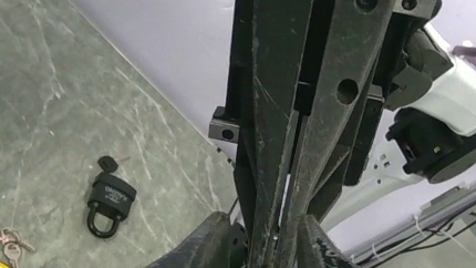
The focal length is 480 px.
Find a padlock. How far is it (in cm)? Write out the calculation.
Location: (112, 197)
Opposite edges: (95, 235), (119, 178)
Span in pixels = sqrt((119 - 95)^2 + (235 - 178)^2) = 62 px
Real span: about 8.0 cm
Distance from the camera = focal length * real span / span in pixels = 480 * 8.0 / 62 = 61.9 cm
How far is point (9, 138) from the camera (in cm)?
59.1
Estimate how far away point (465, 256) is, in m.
1.006
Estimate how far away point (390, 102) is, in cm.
31.3
